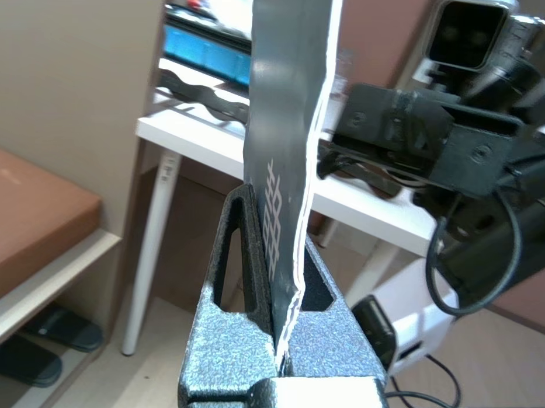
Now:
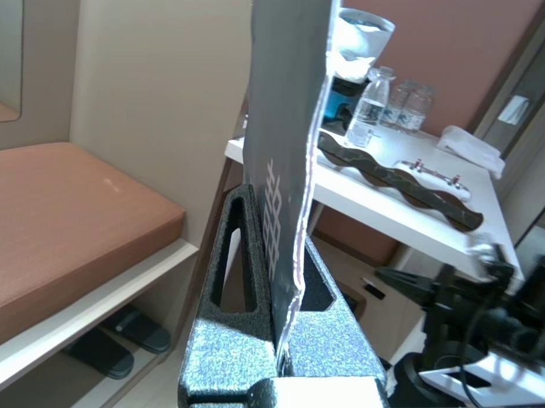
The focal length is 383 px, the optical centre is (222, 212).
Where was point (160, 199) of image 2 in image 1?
[70, 188]
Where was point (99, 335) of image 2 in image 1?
[18, 342]
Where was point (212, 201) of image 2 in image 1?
[129, 186]
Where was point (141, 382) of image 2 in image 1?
[73, 385]
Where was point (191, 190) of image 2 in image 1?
[105, 175]
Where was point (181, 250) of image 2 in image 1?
[102, 241]
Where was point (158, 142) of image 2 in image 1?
[60, 123]
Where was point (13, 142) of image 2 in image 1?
out of view
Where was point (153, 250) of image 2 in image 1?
[67, 246]
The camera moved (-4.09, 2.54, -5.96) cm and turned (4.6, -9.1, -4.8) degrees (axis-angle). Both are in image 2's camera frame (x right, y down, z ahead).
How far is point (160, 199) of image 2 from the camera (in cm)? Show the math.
In image 1: (70, 188)
Lens distortion: small
With the camera's turn undone = (70, 188) rotated by (-4.6, 9.1, 4.8) degrees = (138, 210)
Parallax in x = 138 - 160 = -22 px
Pixels from centre = 138 - 222 = -84 px
Depth = (focal length * move right - pixels from centre * move ahead) / parallax = (383 * (-4.09) - (-84) * (-5.96)) / (-22) = (-1566.47 - 500.64) / (-22) = -2067.11 / (-22) = 94.0 cm
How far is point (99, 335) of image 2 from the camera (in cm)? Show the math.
In image 1: (18, 342)
Lens distortion: small
With the camera's turn undone = (18, 342) rotated by (-4.6, 9.1, 4.8) degrees = (75, 352)
Parallax in x = 75 - 99 = -24 px
Pixels from centre = 75 - 222 = -147 px
Depth = (focal length * move right - pixels from centre * move ahead) / parallax = (383 * (-4.09) - (-147) * (-5.96)) / (-24) = (-1566.47 - 876.12) / (-24) = -2442.59 / (-24) = 101.8 cm
